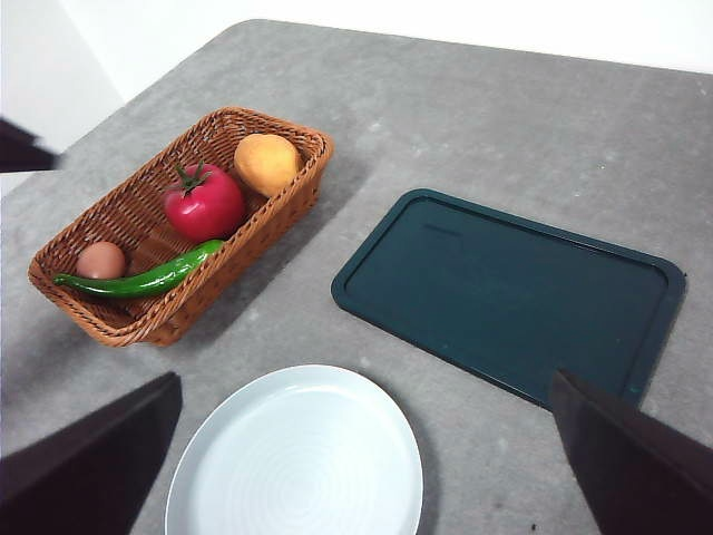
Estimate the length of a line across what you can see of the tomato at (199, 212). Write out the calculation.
Actual span ~ 7.4 cm
Endpoints: (188, 237), (221, 170)
Span in the image = sqrt((221 - 188)**2 + (237 - 170)**2) = 75 px
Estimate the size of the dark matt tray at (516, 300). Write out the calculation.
Actual span ~ 26.5 cm
Endpoints: (351, 258), (660, 349)
Span in the image = sqrt((660 - 351)**2 + (349 - 258)**2) = 322 px
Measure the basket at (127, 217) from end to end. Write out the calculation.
Actual span ~ 28.6 cm
Endpoints: (79, 324), (284, 121)
Span in the image = sqrt((284 - 79)**2 + (324 - 121)**2) = 289 px
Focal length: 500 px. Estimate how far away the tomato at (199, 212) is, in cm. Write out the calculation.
Depth = focal length * actual span / span in the image = 500 * 7.4 / 75 = 49.3 cm
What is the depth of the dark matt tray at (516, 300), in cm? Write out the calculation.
Depth = focal length * actual span / span in the image = 500 * 26.5 / 322 = 41.1 cm
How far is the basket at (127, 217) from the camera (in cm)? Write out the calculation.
Depth = focal length * actual span / span in the image = 500 * 28.6 / 289 = 49.5 cm
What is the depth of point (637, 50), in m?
0.58
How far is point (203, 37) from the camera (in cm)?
102.0
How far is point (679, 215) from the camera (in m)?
0.44
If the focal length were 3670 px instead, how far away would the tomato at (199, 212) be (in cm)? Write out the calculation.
Depth = focal length * actual span / span in the image = 3670 * 7.4 / 75 = 362.1 cm
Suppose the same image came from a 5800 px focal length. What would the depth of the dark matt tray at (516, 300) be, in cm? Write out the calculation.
Depth = focal length * actual span / span in the image = 5800 * 26.5 / 322 = 477.3 cm
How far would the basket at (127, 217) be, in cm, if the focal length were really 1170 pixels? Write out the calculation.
Depth = focal length * actual span / span in the image = 1170 * 28.6 / 289 = 115.8 cm
